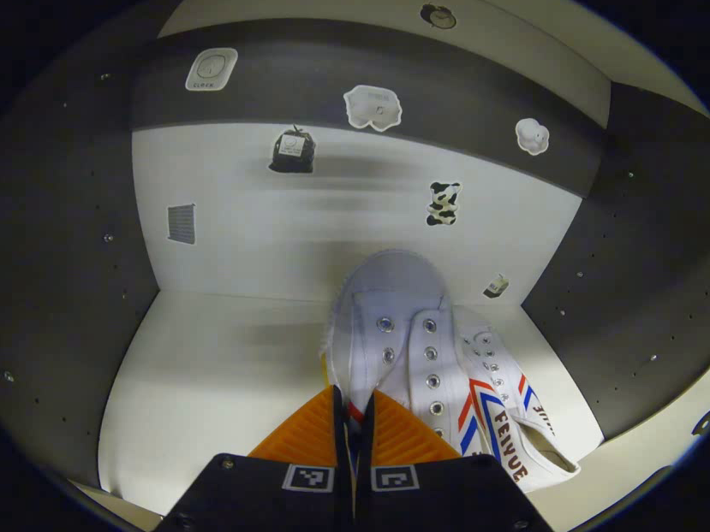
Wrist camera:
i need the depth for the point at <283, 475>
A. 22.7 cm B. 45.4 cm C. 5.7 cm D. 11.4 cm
C
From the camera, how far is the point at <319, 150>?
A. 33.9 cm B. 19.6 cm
B
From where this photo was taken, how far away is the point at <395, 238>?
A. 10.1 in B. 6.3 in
A
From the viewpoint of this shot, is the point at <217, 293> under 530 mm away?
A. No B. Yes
B
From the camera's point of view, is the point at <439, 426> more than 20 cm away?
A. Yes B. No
B
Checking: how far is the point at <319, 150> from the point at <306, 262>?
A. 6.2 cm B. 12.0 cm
B
